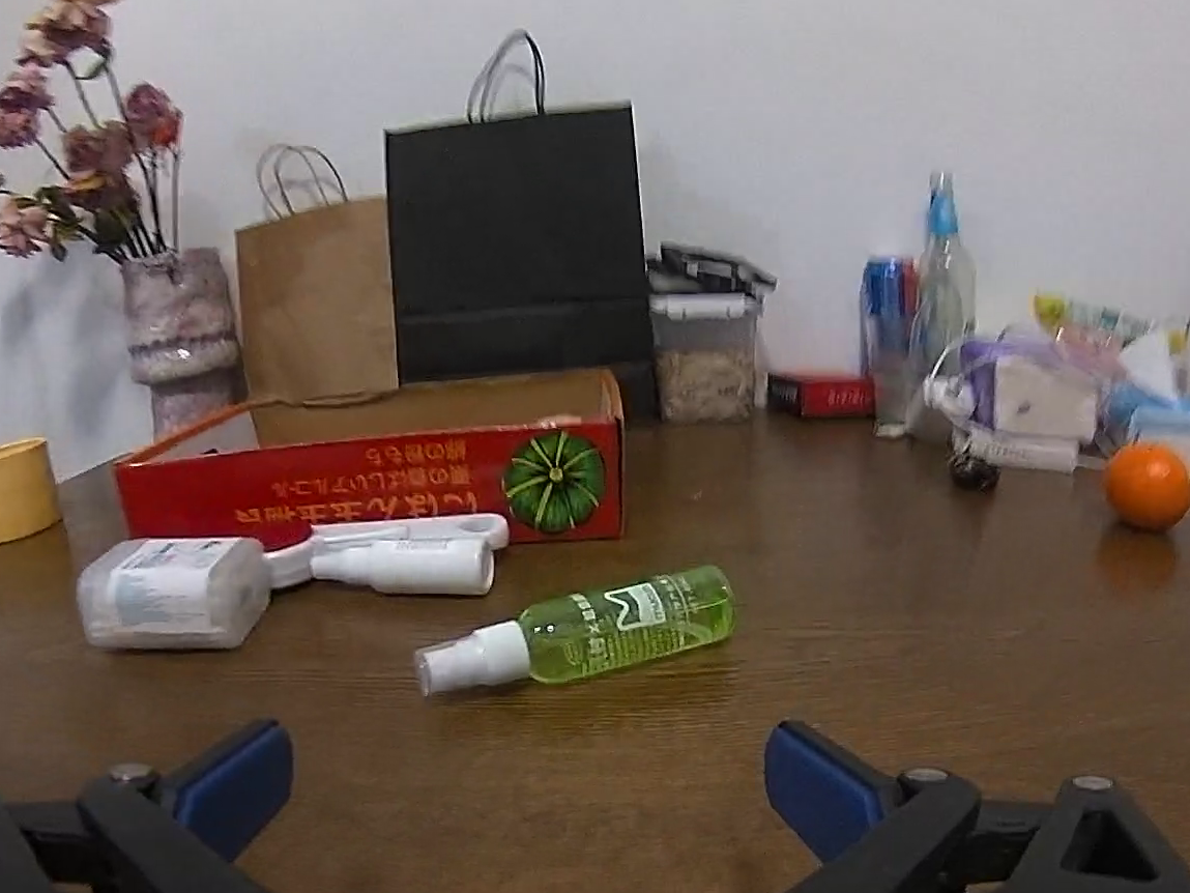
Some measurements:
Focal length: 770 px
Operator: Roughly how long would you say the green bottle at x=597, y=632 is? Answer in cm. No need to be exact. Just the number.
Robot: 13
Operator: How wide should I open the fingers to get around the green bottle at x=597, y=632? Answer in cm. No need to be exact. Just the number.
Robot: 3
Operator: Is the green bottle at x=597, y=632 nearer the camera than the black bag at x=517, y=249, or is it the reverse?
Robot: green bottle
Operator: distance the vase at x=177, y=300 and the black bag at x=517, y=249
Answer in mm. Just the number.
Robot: 384
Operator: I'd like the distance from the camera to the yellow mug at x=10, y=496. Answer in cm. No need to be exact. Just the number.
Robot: 57
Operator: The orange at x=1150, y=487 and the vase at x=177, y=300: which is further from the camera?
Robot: vase
